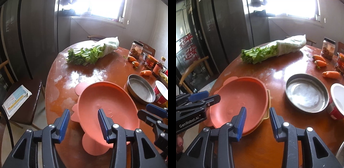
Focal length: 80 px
Can you estimate how far the desk @ (64, 72) is from the pink plate @ (105, 103), in cm? Reply in plain English. approx 17.1 cm
From where this photo was taken, how far away is the pink plate @ (105, 103), in cm? Reply in plain English. Roughly 18.1 cm from the viewpoint.
What distance separates point (94, 72) from the camera, in cm? Reply in plain English. 28.8 cm.
Give the depth of the desk @ (64, 72) relative to the camera. Give it in cm. Reply in plain English. It's about 26.8 cm away.
Which would the camera see as farther away: point (58, 47) or point (42, 28)? Reply in plain English. Point (58, 47) is further.
